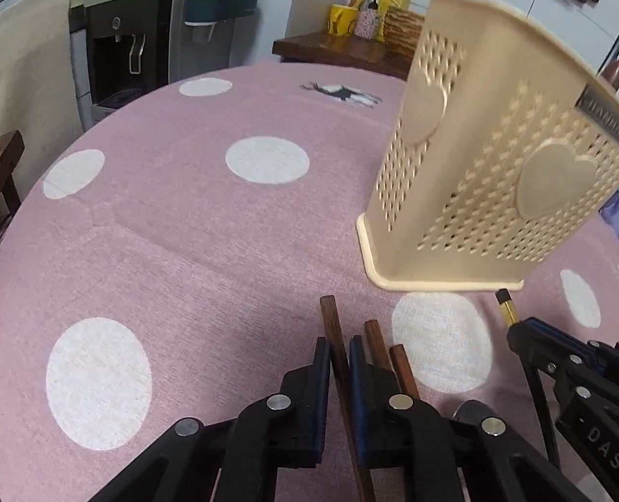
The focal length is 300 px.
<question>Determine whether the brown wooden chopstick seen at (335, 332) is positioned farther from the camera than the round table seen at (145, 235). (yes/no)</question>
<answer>no</answer>
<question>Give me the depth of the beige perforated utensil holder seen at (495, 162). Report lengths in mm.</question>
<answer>Estimated at 99 mm.</answer>
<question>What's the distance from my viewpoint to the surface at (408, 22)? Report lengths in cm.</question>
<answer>The camera is 49.1 cm from the surface at (408, 22).</answer>
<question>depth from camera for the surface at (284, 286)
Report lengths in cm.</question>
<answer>It's 16.1 cm away.</answer>
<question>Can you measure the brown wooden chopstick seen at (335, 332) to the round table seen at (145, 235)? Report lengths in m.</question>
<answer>I'd say 0.131 m.</answer>
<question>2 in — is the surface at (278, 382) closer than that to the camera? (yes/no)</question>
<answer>no</answer>
